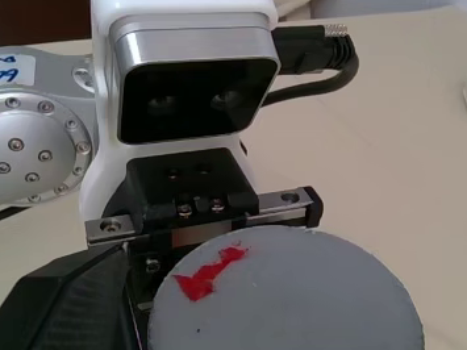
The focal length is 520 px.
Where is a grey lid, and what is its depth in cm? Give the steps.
Pixel: (288, 324)
Endpoints: (150, 349), (422, 349)
Span in pixels = 422 − 150 = 272 px
True span ≈ 4.7 cm
Depth = focal length × true span ÷ span in pixels = 520 × 4.7 ÷ 272 = 9.0 cm
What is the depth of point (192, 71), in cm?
13.1
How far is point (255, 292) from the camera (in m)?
0.097
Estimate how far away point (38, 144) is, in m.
0.219
